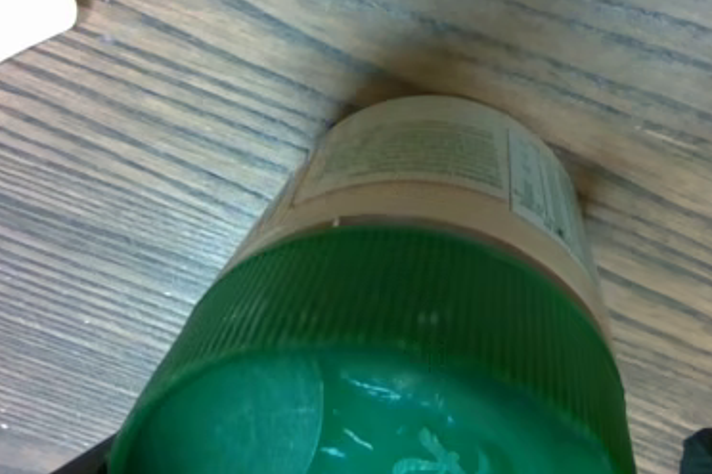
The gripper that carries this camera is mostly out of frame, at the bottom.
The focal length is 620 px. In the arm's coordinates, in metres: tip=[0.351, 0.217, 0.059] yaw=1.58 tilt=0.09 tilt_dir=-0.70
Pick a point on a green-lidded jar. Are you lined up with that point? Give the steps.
Green-lidded jar: at (374, 432)
Going straight down, the gripper lands at: (459, 247)
Offset right in the picture ≈ -0.006 m
Offset up in the picture ≈ 0.025 m, after correcting for the viewing angle (in raw pixels, the point is below the landing spot)
Picture right, in the arm's axes = (cos(yaw), sin(yaw)) = (cos(1.58), sin(1.58)) = (-0.009, 1.000)
Picture up, in the arm's axes = (-sin(yaw), cos(yaw)) = (-1.000, -0.009)
Move = offset right × picture right + offset up × picture up = -0.006 × (-0.009, 1.000) + 0.025 × (-1.000, -0.009) = (-0.025, -0.006) m
Target = tip + move = (0.351, 0.217) + (-0.025, -0.006) = (0.326, 0.211) m
Length of the move = √((-0.025)² + (-0.006)²) = 0.026 m
Lined up (within 0.02 m)? 0.026 ≥ 0.02, so no
